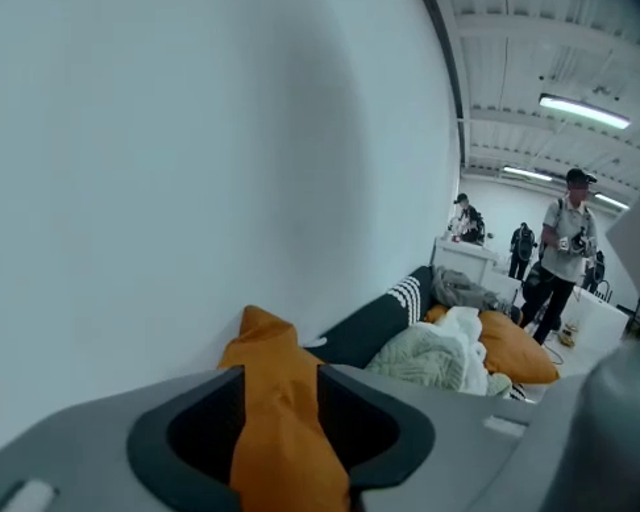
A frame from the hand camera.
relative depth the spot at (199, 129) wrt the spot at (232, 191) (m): -0.04
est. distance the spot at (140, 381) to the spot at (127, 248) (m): 0.13
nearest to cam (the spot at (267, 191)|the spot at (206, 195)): spot at (206, 195)
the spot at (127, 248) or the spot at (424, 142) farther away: spot at (424, 142)
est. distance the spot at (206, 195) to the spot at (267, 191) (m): 0.07
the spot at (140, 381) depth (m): 0.12
